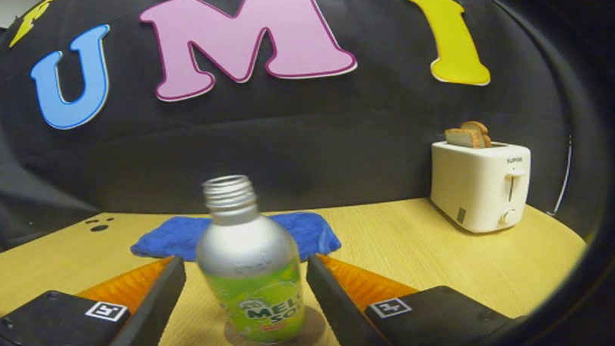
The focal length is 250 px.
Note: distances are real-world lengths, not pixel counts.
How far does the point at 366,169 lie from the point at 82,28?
757mm

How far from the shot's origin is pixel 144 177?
0.454 meters

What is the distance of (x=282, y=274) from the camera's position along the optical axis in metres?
0.137

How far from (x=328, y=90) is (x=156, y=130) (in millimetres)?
354

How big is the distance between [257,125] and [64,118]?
0.474 metres

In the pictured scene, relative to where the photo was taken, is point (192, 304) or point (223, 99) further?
point (223, 99)

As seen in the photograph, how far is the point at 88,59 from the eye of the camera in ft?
0.977

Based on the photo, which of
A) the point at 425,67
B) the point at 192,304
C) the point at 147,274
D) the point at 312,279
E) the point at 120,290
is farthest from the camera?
the point at 425,67

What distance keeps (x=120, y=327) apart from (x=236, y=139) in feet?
1.382

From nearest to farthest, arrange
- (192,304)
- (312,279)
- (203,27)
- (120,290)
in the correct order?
(120,290)
(312,279)
(192,304)
(203,27)

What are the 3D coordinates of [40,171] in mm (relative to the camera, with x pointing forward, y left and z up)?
(317, 667, 6)

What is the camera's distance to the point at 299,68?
39.6 centimetres

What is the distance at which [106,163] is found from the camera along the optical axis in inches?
16.56

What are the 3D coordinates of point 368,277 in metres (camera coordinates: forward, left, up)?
(0.121, -0.038, -0.065)

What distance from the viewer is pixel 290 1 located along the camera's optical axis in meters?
0.341

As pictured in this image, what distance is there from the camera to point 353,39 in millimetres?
383

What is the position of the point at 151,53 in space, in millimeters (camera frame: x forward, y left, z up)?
(342, 288, 277)

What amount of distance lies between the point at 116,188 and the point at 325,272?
0.588 m

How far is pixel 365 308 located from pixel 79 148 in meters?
0.663

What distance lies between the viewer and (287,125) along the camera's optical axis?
0.440 meters

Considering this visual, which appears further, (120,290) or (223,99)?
(223,99)

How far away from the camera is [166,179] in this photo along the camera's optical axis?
463mm

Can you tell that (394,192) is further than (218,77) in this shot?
Yes
